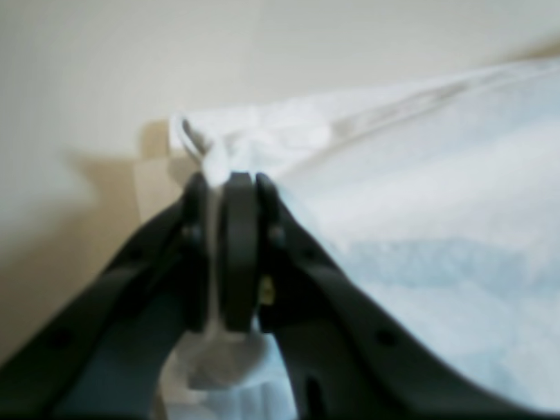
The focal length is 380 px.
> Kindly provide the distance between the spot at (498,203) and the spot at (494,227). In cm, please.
Somewhere around 0.9 cm.
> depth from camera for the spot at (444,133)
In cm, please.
Looks like 13.7 cm.
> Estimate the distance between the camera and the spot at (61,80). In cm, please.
About 14.6 cm from the camera.
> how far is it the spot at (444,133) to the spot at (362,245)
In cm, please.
Just about 4.6 cm.
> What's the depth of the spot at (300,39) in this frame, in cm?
Estimated at 13.8 cm.
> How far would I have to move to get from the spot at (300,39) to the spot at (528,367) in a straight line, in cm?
roughly 14.5 cm
